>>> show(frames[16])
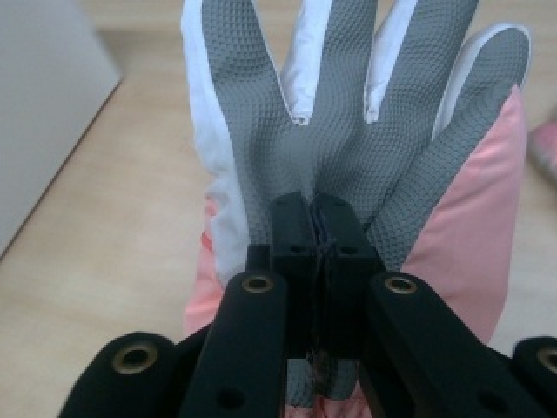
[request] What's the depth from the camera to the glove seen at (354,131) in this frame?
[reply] about 12.4 cm
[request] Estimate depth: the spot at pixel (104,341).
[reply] about 23.1 cm
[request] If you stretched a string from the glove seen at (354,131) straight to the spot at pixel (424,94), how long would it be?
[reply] about 2.9 cm
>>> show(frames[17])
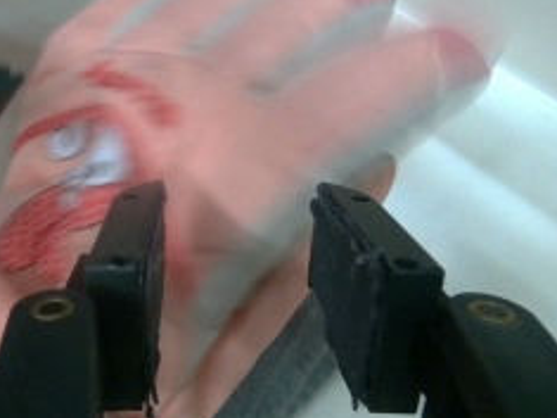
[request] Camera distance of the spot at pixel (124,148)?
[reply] about 13.2 cm
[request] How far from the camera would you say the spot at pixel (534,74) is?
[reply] about 24.1 cm
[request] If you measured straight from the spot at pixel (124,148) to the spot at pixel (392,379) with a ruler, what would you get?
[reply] about 8.7 cm
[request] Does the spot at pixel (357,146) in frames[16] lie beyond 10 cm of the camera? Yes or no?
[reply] yes
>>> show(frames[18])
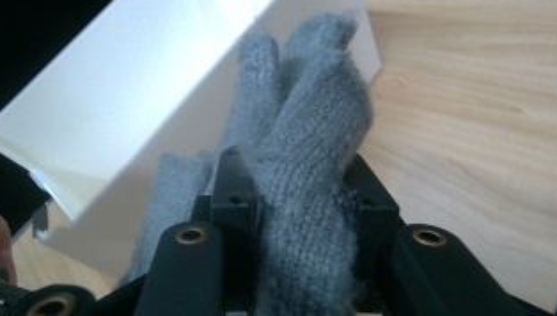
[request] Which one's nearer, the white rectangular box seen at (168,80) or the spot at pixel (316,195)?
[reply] the spot at pixel (316,195)
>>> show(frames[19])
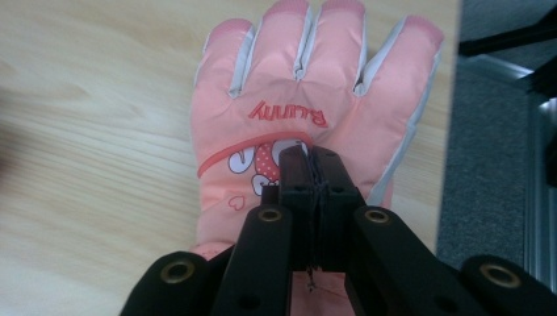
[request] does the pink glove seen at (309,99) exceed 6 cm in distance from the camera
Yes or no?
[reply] yes
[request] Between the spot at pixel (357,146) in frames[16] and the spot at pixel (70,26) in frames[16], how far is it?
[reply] about 28.0 cm
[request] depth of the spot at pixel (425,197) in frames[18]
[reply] about 28.5 cm
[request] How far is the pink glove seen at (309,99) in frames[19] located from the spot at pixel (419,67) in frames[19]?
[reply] about 5.2 cm
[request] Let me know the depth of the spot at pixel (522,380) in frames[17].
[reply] about 6.3 cm
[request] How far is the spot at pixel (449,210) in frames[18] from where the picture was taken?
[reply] about 27.4 cm
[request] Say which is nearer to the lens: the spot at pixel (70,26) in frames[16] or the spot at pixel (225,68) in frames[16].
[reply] the spot at pixel (225,68) in frames[16]
